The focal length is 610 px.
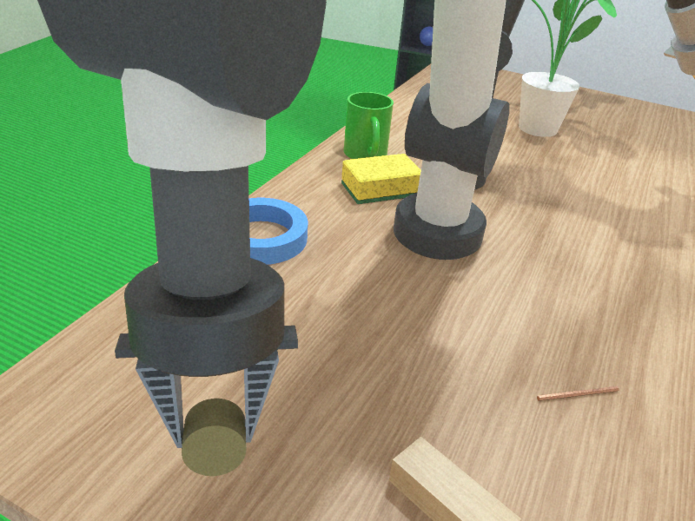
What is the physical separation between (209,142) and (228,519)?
0.982 feet

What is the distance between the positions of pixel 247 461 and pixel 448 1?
43.6 centimetres

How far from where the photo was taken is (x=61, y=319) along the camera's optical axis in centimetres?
174.6

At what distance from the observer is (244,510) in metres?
0.45

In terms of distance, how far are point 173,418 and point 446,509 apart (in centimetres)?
21.1

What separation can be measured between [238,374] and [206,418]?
0.20m

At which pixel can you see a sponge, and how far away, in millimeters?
(380, 178), 818 millimeters

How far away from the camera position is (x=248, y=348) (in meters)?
0.31

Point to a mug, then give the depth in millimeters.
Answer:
[367,125], 900 millimeters

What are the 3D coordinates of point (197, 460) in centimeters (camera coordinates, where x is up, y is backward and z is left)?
(-11.9, -36.4, 8.9)

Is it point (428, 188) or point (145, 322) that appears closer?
point (145, 322)

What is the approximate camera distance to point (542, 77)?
3.453ft

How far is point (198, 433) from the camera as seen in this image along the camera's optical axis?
35.7 centimetres

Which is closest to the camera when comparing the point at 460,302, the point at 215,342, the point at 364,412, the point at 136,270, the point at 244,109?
the point at 244,109

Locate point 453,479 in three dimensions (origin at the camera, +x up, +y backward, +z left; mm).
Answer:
(-164, -458, -79)

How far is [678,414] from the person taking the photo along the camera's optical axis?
56.2 cm

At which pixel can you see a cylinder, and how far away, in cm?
[214,437], 36.0 cm

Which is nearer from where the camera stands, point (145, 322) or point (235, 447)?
point (145, 322)

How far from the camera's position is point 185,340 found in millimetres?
299

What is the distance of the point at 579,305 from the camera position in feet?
2.25
